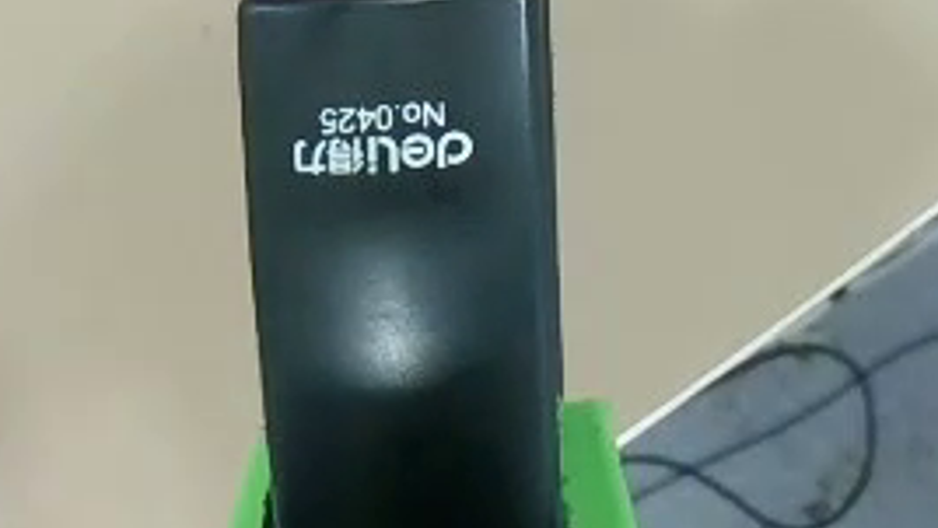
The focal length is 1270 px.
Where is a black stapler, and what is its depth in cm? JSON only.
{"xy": [397, 414], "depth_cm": 11.1}
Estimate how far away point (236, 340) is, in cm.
38.8
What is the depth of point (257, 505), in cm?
12.6
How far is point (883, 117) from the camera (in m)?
0.382
